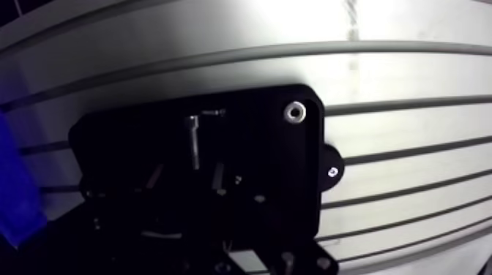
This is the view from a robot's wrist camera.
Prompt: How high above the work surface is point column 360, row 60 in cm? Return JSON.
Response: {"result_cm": 0.0}

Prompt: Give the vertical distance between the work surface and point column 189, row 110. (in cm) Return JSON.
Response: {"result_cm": 1.5}

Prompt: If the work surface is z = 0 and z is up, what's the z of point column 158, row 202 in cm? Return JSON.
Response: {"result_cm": 10.0}

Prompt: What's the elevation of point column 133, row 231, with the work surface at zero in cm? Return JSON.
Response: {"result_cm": 12.1}

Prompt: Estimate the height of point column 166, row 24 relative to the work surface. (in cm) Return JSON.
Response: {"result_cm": 0.0}

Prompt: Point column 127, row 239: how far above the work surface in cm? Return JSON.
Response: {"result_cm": 12.6}

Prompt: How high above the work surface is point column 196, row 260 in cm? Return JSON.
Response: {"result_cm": 13.8}

